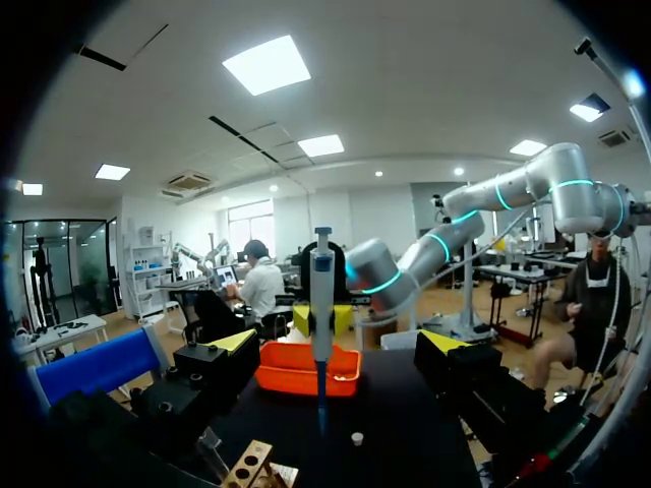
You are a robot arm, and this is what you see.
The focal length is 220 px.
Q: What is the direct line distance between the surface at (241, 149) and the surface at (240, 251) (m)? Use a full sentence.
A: The 3D distance between the surface at (241, 149) and the surface at (240, 251) comes to 3.37 m.
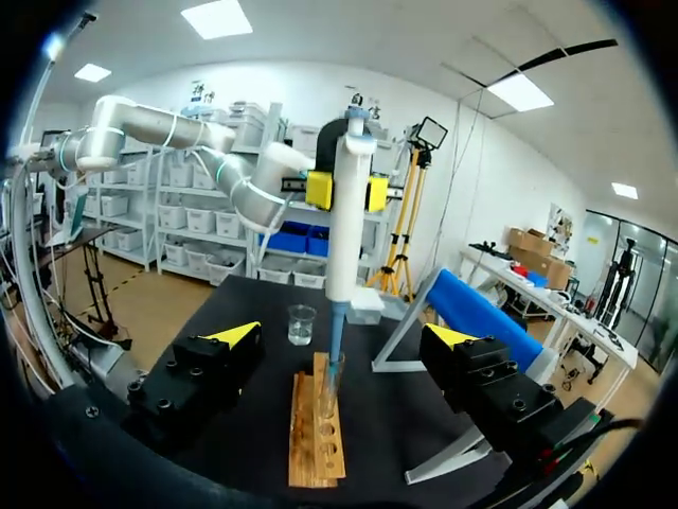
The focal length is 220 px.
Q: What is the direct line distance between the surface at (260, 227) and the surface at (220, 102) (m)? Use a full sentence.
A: The 3D distance between the surface at (260, 227) and the surface at (220, 102) comes to 2.62 m.
